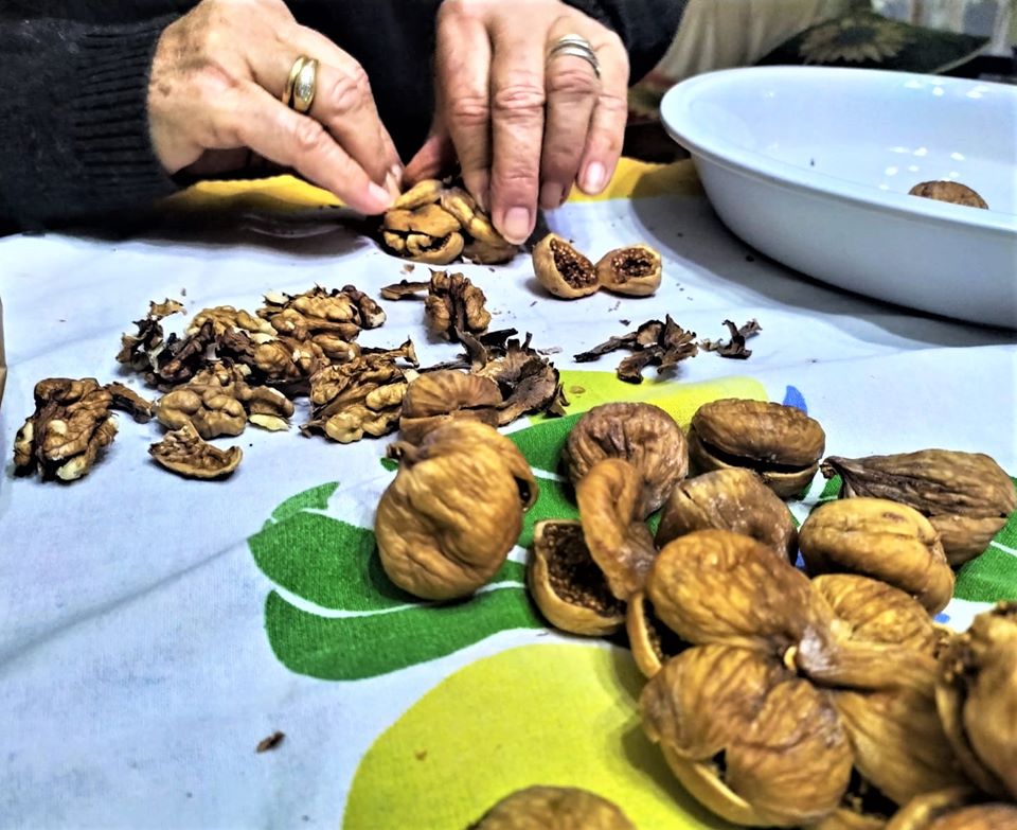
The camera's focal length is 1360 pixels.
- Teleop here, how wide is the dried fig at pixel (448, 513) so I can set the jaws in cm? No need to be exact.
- 4cm.
